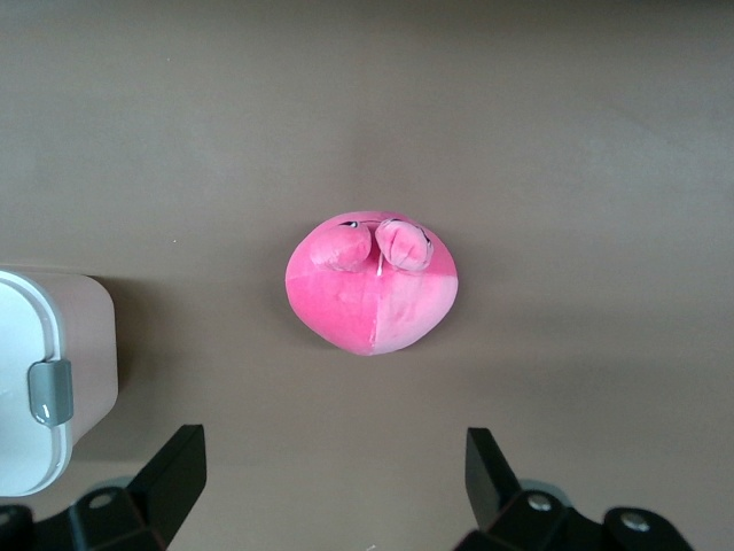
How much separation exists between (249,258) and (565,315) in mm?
407

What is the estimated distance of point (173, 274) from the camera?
1.858 feet

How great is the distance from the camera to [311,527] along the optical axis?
0.606 m

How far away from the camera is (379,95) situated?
0.532 metres

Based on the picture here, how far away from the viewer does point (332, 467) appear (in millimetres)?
594

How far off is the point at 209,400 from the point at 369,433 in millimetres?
217

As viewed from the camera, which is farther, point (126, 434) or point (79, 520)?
point (126, 434)

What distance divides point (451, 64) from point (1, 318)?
1.781 feet

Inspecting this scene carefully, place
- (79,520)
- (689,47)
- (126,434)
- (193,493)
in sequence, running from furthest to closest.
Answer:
1. (126,434)
2. (689,47)
3. (193,493)
4. (79,520)

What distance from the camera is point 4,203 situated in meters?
0.560

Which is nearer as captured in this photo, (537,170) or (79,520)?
(79,520)

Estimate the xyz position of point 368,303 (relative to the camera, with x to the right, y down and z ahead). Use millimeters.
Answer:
(-1, 25, 428)

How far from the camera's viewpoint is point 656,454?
1.901 ft

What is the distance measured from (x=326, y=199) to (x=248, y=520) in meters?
0.450

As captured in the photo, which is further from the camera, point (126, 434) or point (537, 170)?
point (126, 434)

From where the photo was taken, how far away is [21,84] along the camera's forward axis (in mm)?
541

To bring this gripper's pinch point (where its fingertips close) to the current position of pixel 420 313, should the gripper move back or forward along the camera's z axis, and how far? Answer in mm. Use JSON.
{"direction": "forward", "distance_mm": 290}

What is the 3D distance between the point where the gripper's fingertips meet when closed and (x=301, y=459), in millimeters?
475

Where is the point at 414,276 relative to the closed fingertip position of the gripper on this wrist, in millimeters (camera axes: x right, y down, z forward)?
(54, -61, 266)

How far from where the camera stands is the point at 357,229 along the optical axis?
382mm

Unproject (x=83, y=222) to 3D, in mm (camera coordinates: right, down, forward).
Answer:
(-365, -70, 561)

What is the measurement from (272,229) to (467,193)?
0.245 metres

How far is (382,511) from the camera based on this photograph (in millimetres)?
600

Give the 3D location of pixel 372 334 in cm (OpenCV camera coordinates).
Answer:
(0.2, 5.7, 44.2)

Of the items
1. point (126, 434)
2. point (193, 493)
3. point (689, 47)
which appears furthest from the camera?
point (126, 434)

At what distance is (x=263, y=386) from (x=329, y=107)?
36.3 centimetres

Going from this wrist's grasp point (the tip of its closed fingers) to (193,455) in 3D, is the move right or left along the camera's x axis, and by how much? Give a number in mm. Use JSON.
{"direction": "left", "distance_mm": 50}
